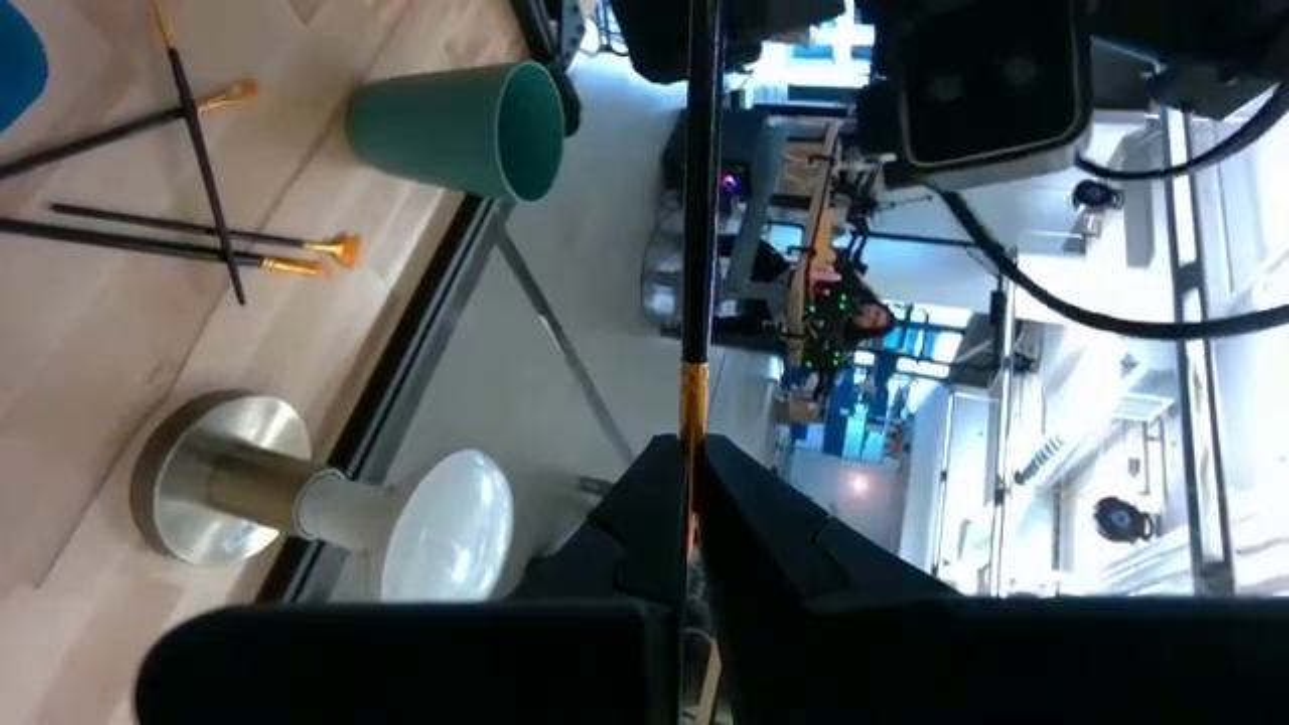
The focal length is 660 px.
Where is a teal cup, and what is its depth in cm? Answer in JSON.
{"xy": [458, 129], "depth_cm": 38.2}
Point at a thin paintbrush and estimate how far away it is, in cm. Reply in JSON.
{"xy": [343, 244], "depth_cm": 43.4}
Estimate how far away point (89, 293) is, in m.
0.298
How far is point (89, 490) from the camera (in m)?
0.311
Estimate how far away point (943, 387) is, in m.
4.363
